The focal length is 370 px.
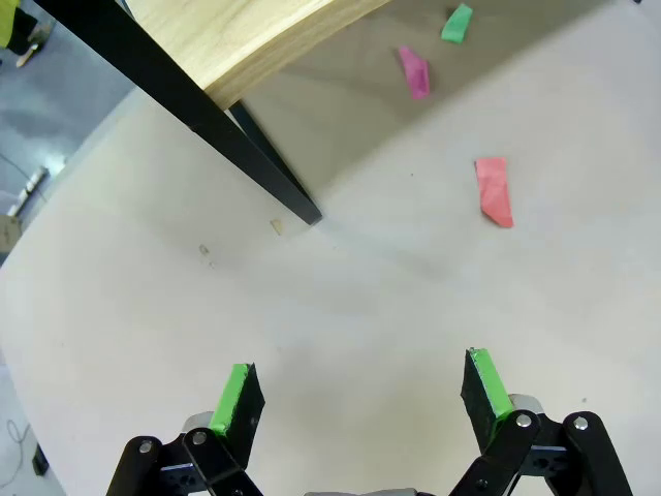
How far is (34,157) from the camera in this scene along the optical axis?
5.049 feet

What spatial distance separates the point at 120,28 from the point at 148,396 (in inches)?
11.03

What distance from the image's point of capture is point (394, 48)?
10.32 inches

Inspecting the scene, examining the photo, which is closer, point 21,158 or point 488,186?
point 488,186

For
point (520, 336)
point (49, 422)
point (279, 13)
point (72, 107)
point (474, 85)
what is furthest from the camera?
point (72, 107)

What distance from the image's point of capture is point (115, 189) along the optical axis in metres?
0.29

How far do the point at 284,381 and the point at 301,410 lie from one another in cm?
2.3

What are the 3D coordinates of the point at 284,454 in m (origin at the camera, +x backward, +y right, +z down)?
(-0.239, -0.035, 0.142)

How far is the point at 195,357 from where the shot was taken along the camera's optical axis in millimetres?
259

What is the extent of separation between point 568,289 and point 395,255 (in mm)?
122

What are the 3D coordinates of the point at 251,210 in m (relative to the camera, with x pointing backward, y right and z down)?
(-0.265, -0.059, -0.032)

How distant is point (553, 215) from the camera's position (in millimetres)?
225

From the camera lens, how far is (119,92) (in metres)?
1.49

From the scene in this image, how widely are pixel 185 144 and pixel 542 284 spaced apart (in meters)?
0.29

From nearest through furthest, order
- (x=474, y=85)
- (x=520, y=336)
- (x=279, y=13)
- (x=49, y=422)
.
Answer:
(x=279, y=13) → (x=520, y=336) → (x=474, y=85) → (x=49, y=422)

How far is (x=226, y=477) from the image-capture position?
0.08 m

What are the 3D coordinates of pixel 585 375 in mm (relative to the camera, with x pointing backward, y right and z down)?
(-207, 172, 83)

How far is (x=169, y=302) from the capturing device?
269 mm

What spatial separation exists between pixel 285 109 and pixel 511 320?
0.730 feet

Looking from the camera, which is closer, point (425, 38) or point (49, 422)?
point (425, 38)

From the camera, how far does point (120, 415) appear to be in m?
0.27

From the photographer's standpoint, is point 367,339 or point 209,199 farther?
point 209,199

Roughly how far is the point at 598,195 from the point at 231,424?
0.872ft
